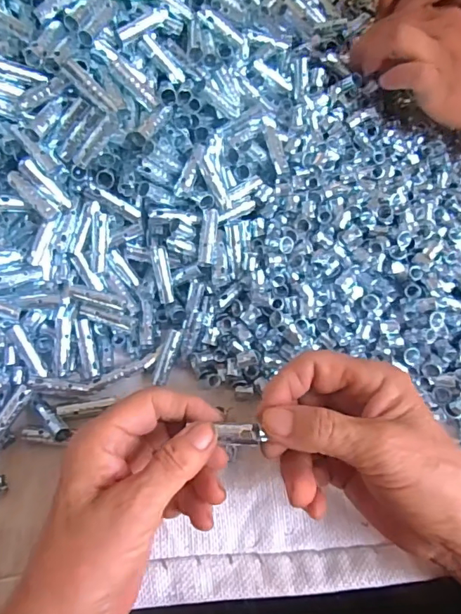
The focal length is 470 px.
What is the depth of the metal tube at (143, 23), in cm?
31.9
